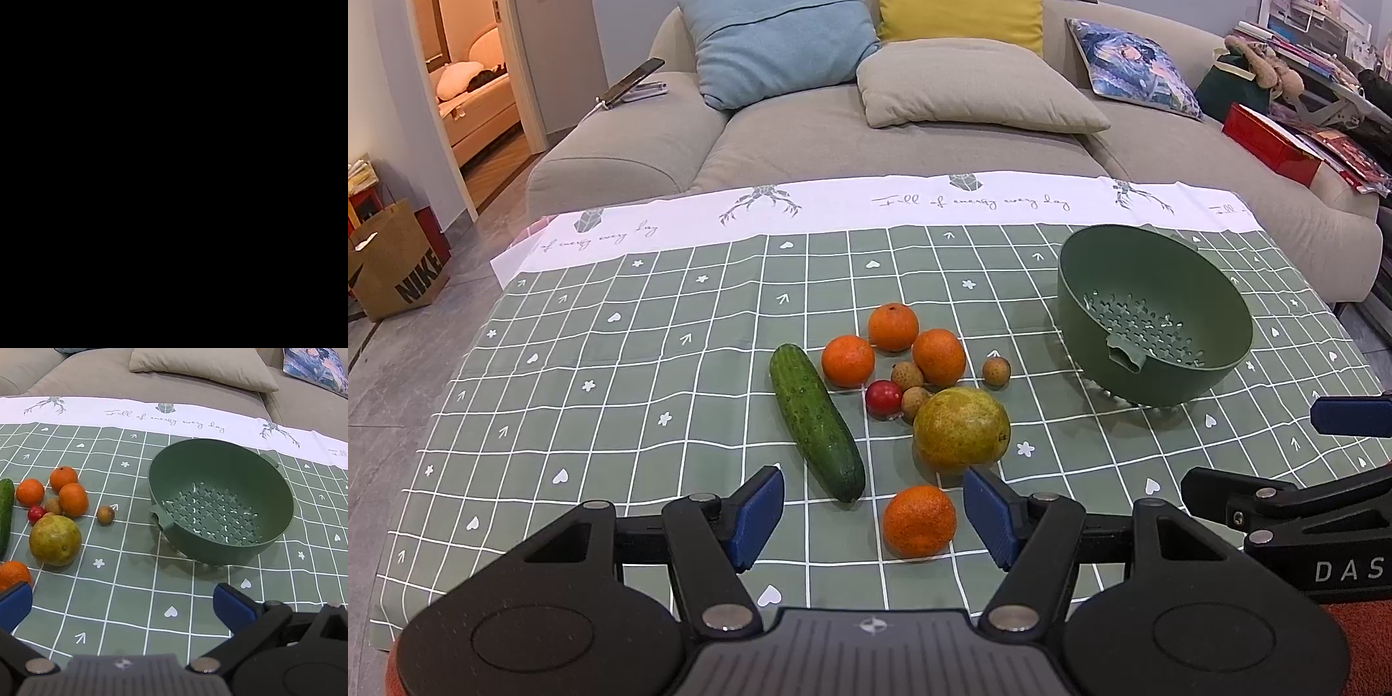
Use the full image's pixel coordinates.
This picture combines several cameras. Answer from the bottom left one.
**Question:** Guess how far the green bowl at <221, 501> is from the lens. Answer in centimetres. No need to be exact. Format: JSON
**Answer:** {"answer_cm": 45}

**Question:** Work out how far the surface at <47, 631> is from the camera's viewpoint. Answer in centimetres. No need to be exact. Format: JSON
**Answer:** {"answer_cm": 27}

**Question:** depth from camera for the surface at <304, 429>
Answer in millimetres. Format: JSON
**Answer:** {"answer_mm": 700}

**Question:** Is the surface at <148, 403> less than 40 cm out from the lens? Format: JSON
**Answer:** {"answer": false}

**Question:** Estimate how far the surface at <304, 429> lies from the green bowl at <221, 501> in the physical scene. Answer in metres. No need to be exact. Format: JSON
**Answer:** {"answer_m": 0.45}

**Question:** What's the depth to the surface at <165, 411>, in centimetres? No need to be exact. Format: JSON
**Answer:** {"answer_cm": 63}

